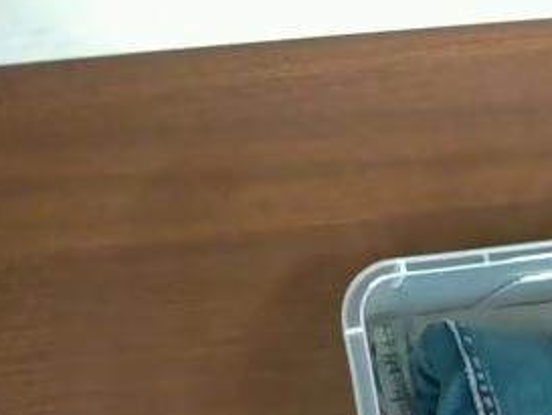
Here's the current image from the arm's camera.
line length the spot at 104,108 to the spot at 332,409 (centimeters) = 27
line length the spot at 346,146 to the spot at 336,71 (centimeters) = 6
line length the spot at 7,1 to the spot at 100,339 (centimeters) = 23
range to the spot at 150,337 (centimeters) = 45
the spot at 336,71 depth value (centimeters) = 51
